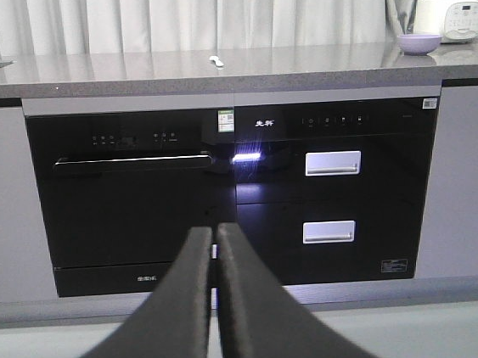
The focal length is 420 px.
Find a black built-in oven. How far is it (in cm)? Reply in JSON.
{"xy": [321, 181], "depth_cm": 129.6}
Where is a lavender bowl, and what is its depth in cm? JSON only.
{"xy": [413, 44], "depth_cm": 133.3}
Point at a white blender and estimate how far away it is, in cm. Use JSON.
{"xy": [447, 8], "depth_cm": 153.4}
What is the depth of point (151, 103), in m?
1.185
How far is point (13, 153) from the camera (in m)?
1.212
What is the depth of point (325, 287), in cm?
144.6
